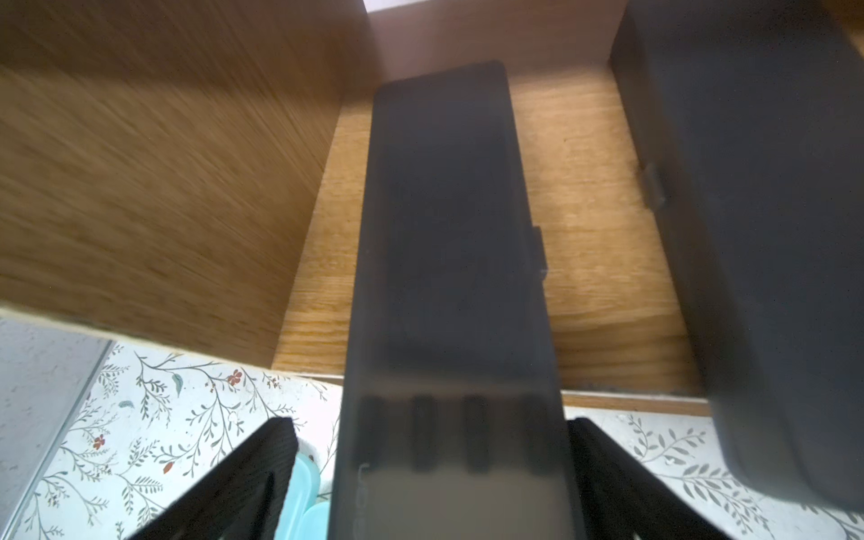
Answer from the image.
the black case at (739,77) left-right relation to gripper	Right
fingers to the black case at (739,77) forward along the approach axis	0.072 meters
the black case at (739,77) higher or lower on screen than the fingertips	Higher
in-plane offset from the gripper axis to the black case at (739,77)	Right by 0.119 meters, up by 0.097 meters
